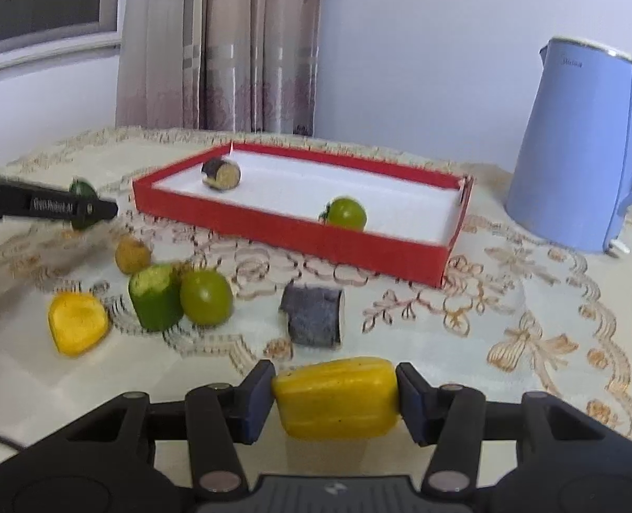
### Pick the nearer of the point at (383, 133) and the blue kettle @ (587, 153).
blue kettle @ (587, 153)

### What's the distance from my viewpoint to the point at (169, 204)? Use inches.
14.0

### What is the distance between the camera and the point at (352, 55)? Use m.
1.211

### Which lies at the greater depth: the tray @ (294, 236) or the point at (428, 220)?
point at (428, 220)

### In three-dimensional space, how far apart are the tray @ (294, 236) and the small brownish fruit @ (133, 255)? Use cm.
12.8

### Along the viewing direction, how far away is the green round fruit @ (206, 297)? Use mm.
226

